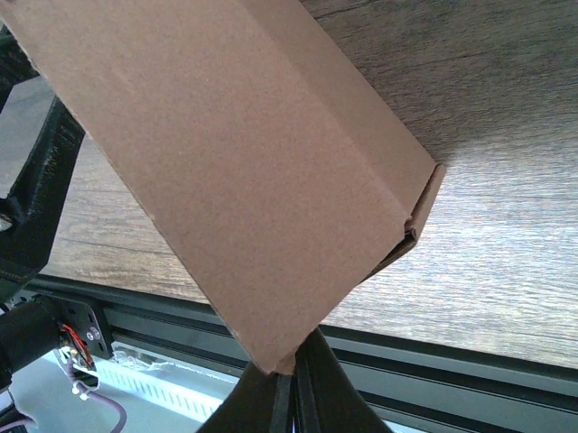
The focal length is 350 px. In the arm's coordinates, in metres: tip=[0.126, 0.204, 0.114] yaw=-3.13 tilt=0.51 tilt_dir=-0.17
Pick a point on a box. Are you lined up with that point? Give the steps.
Box: pixel (280, 178)
Where the gripper would land: (393, 219)
Gap right in the image ≈ -0.004 m
Gap up in the image ≈ 0.045 m
Image right, in the arm's axes = (cos(yaw), sin(yaw)) = (cos(-3.13), sin(-3.13)) = (-1.000, -0.012)
Image up, in the arm's axes = (-sin(yaw), cos(yaw)) = (0.012, -1.000)
Move = gap right × image right + gap up × image up = -0.004 × (-1.000, -0.012) + 0.045 × (0.012, -1.000) = (0.005, -0.045) m
Goal = tip + move = (0.126, 0.204) + (0.005, -0.045) = (0.131, 0.159) m
Distance to move = √(0.005² + (-0.045)²) = 0.045 m
Lined up (within 0.02 m)? 0.045 ≥ 0.02, so no
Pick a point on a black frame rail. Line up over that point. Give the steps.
Black frame rail: pixel (434, 388)
Where the gripper would land: (393, 219)
Gap right in the image ≈ 0.034 m
Gap up in the image ≈ -0.098 m
Image right, in the arm's axes = (cos(yaw), sin(yaw)) = (cos(-3.13), sin(-3.13)) = (-1.000, -0.012)
Image up, in the arm's axes = (-sin(yaw), cos(yaw)) = (0.012, -1.000)
Move = gap right × image right + gap up × image up = 0.034 × (-1.000, -0.012) + (-0.098) × (0.012, -1.000) = (-0.035, 0.098) m
Goal = tip + move = (0.126, 0.204) + (-0.035, 0.098) = (0.091, 0.302) m
Distance to move = √((-0.035)² + 0.098²) = 0.104 m
Already lined up (within 0.02 m)? 0.104 ≥ 0.02, so no
